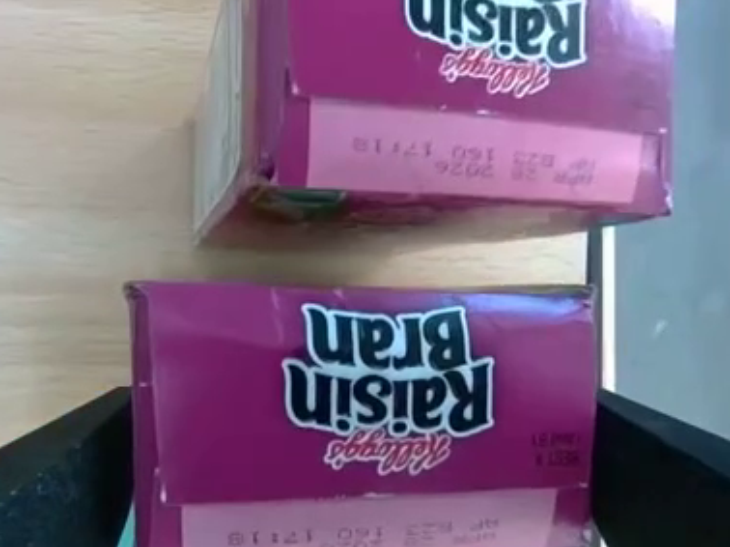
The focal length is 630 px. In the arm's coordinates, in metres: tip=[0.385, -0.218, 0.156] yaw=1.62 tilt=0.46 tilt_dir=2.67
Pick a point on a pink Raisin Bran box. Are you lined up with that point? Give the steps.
Pink Raisin Bran box: pixel (360, 430)
Going straight down, the gripper lands at: (374, 424)
Offset right in the picture ≈ -0.009 m
Offset up in the picture ≈ 0.002 m
Picture right, in the arm's axes = (cos(yaw), sin(yaw)) = (cos(1.62), sin(1.62)) = (-0.049, 0.999)
Picture up, in the arm's axes = (-sin(yaw), cos(yaw)) = (-0.999, -0.049)
Move = offset right · picture right + offset up · picture up = -0.009 · (-0.049, 0.999) + 0.002 · (-0.999, -0.049) = (-0.002, -0.009) m
Goal = tip + move = (0.385, -0.218) + (-0.002, -0.009) = (0.383, -0.227) m
Distance to move = √((-0.002)² + (-0.009)²) = 0.009 m
Lined up (within 0.02 m)? 0.009 < 0.02, so yes
